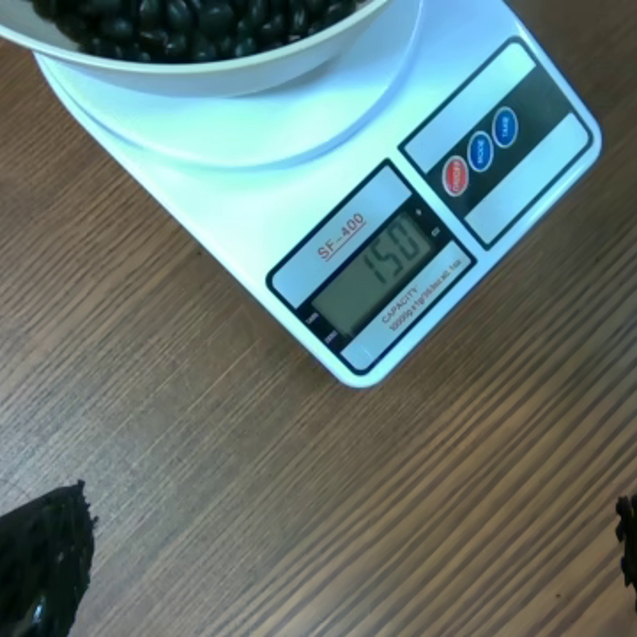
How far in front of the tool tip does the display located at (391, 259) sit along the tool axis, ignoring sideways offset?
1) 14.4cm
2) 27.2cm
1)
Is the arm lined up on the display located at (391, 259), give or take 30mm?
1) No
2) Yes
2)
